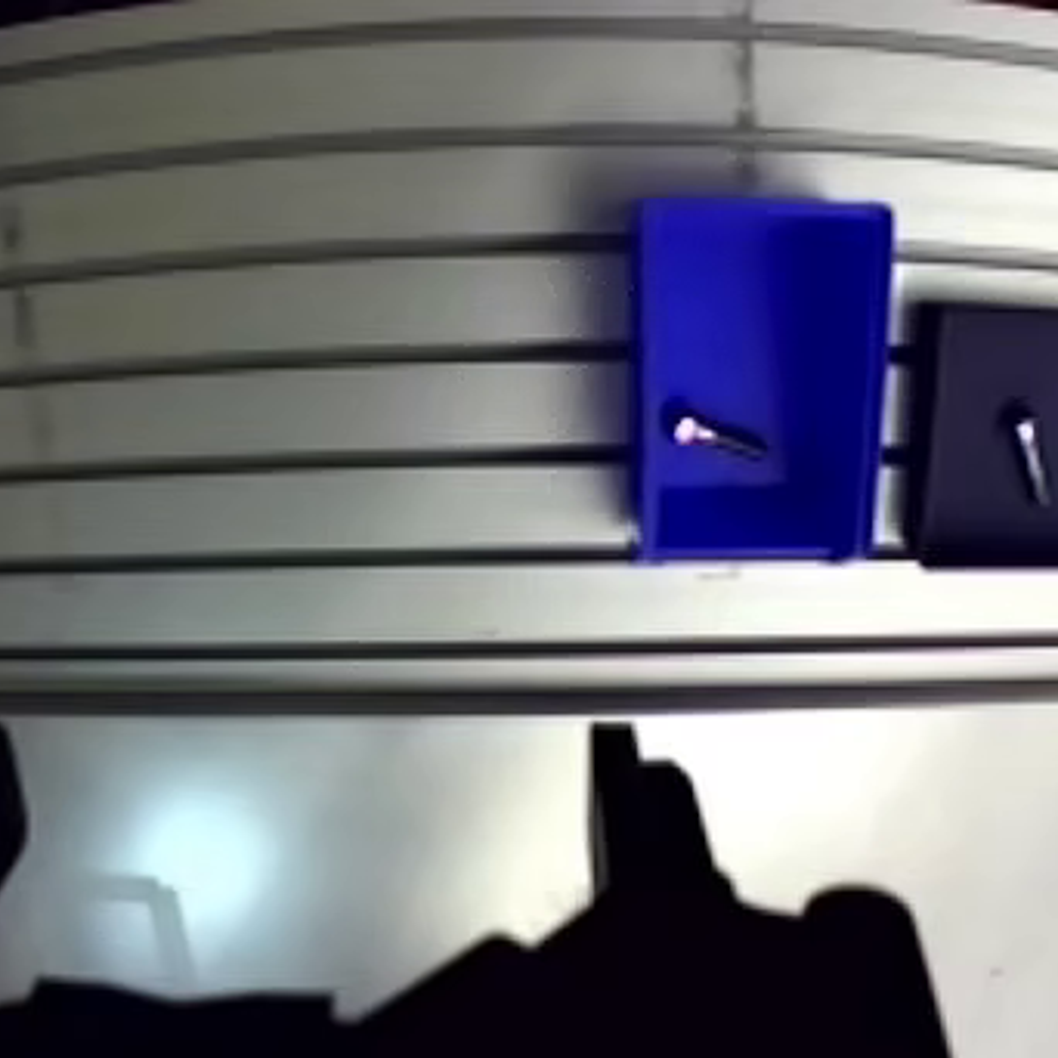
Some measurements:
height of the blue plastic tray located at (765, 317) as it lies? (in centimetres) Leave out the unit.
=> 7.5
